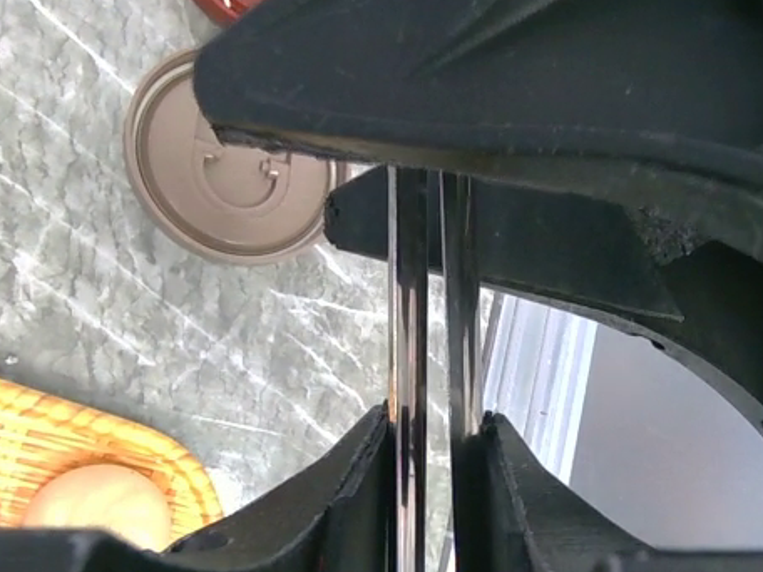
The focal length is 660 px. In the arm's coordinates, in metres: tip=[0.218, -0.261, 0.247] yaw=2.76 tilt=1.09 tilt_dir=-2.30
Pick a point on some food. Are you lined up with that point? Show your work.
Food: at (111, 497)
Going straight down, the gripper lands at: (217, 415)
Offset right in the picture ≈ -0.051 m
Offset up in the picture ≈ -0.036 m
Picture right, in the arm's axes = (cos(yaw), sin(yaw)) = (cos(2.76), sin(2.76)) = (-0.928, 0.372)
Picture up, in the arm's axes = (-sin(yaw), cos(yaw)) = (-0.372, -0.928)
Move = offset right * picture right + offset up * picture up = -0.051 * (-0.928, 0.372) + (-0.036) * (-0.372, -0.928) = (0.061, 0.014) m
Target = tip + move = (0.218, -0.261) + (0.061, 0.014) = (0.279, -0.247) m
Length of the move = sqrt(0.061^2 + 0.014^2) = 0.063 m
Lined up (within 0.02 m)? 0.063 >= 0.02, so no
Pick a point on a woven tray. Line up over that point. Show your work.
Woven tray: at (7, 439)
Going straight down, the gripper lands at: (217, 415)
Offset right in the picture ≈ -0.091 m
Offset up in the picture ≈ -0.012 m
Picture right, in the arm's axes = (cos(yaw), sin(yaw)) = (cos(2.76), sin(2.76)) = (-0.928, 0.372)
Picture up, in the arm's axes = (-sin(yaw), cos(yaw)) = (-0.372, -0.928)
Move = offset right * picture right + offset up * picture up = -0.091 * (-0.928, 0.372) + (-0.012) * (-0.372, -0.928) = (0.089, -0.023) m
Target = tip + move = (0.218, -0.261) + (0.089, -0.023) = (0.307, -0.284) m
Length of the move = sqrt(0.089^2 + (-0.023)^2) = 0.092 m
Already lined up (within 0.02 m)? 0.092 >= 0.02, so no
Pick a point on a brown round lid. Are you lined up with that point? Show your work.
Brown round lid: at (233, 204)
Going straight down, the gripper lands at: (217, 415)
Offset right in the picture ≈ 0.001 m
Offset up in the picture ≈ 0.113 m
Picture right, in the arm's axes = (cos(yaw), sin(yaw)) = (cos(2.76), sin(2.76)) = (-0.928, 0.372)
Picture up, in the arm's axes = (-sin(yaw), cos(yaw)) = (-0.372, -0.928)
Move = offset right * picture right + offset up * picture up = 0.001 * (-0.928, 0.372) + 0.113 * (-0.372, -0.928) = (-0.043, -0.104) m
Target = tip + move = (0.218, -0.261) + (-0.043, -0.104) = (0.175, -0.365) m
Length of the move = sqrt((-0.043)^2 + (-0.104)^2) = 0.113 m
Lined up (within 0.02 m)? 0.113 >= 0.02, so no
